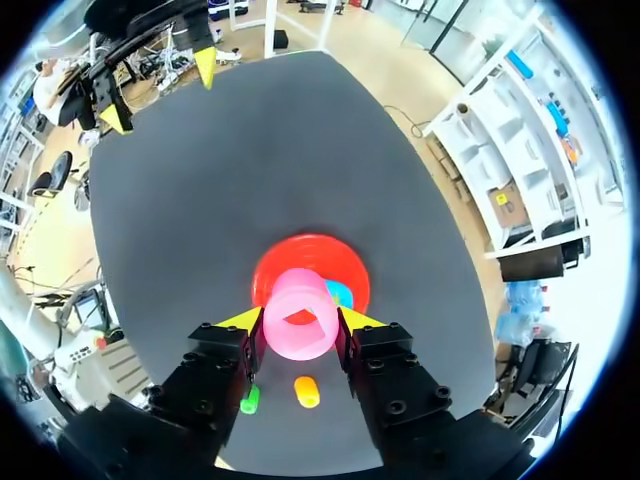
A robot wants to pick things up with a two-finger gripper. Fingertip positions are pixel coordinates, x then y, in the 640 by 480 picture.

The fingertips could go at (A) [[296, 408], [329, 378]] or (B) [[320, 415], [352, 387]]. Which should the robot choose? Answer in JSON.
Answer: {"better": "A", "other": "misses"}

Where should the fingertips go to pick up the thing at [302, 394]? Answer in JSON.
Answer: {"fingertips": [[289, 393], [323, 386]]}

